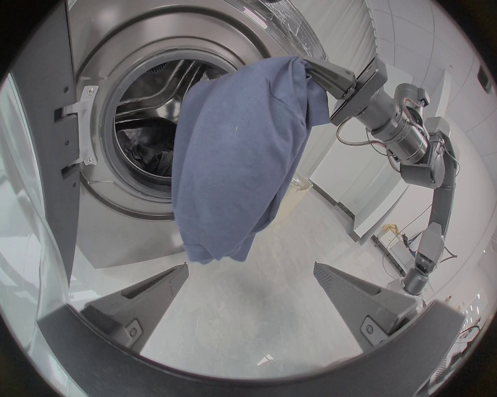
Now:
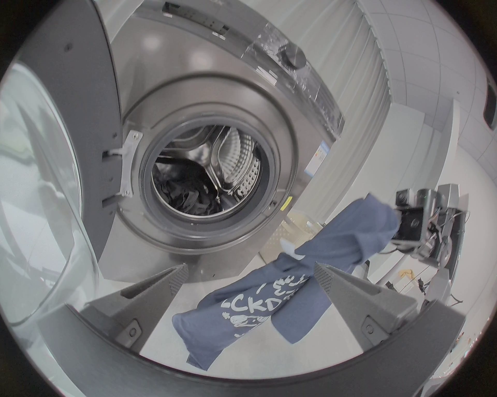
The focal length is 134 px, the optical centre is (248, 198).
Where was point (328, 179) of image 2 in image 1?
[312, 133]
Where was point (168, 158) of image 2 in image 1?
[136, 121]
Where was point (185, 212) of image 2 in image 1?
[161, 175]
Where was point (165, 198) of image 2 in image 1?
[137, 163]
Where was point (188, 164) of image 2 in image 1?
[159, 124]
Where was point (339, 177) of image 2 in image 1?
[323, 132]
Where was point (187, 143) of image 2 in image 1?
[155, 99]
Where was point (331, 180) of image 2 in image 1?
[314, 134]
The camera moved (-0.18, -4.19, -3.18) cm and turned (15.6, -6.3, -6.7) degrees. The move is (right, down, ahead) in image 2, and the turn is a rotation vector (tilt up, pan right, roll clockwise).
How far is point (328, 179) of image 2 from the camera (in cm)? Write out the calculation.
Same point in image 1: (312, 133)
Lens distortion: too large to triangulate
Depth by eye ≈ 156.7 cm
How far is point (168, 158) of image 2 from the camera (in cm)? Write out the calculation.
Same point in image 1: (136, 121)
Lens distortion: too large to triangulate
Depth by eye ≈ 47.3 cm
